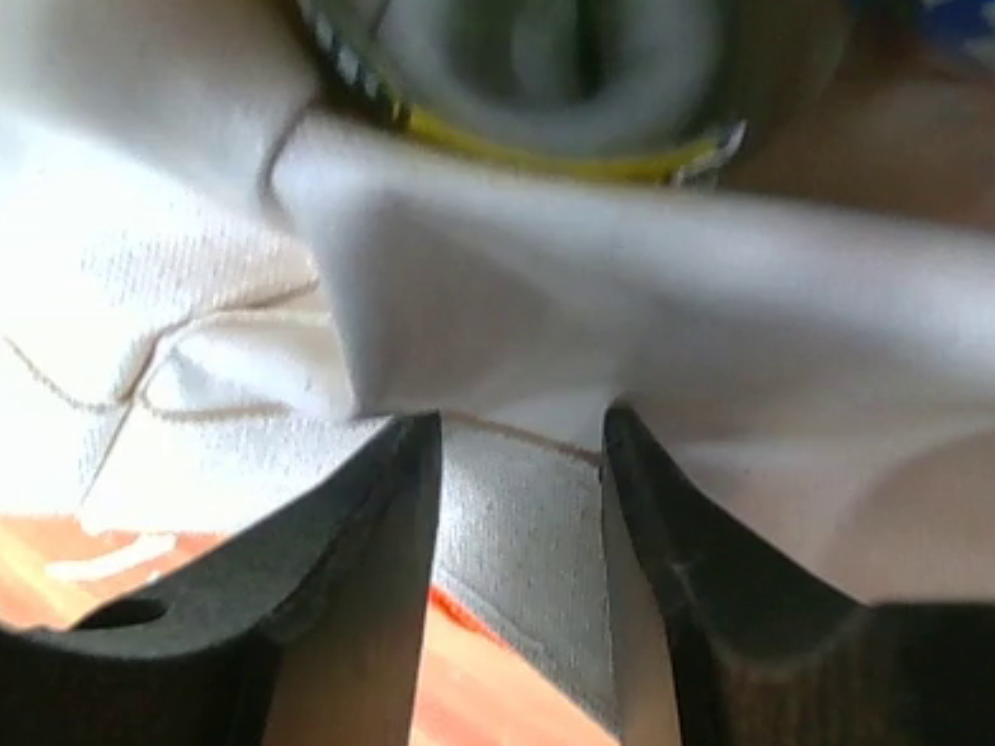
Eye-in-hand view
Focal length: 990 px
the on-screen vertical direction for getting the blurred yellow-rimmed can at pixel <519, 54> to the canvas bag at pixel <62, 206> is down
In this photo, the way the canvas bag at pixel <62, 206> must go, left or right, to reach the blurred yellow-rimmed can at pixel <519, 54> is right.
